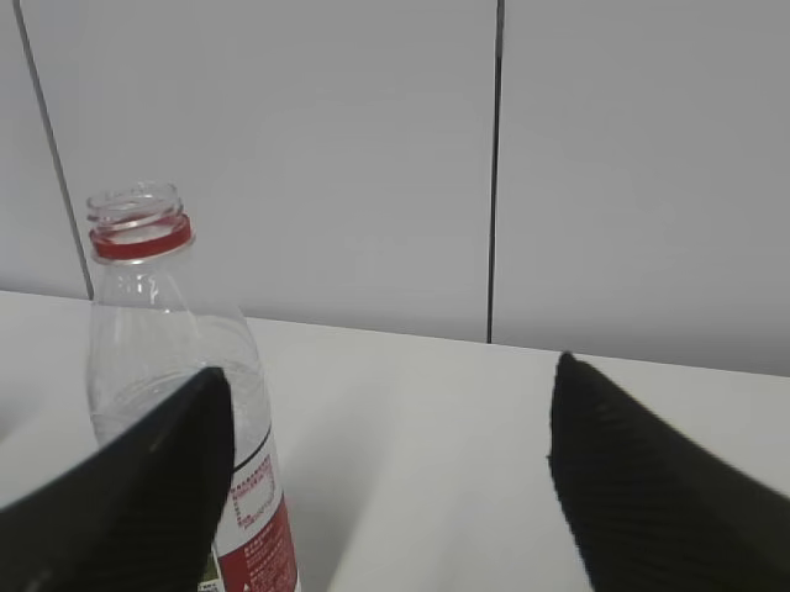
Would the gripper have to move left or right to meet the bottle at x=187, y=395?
Left
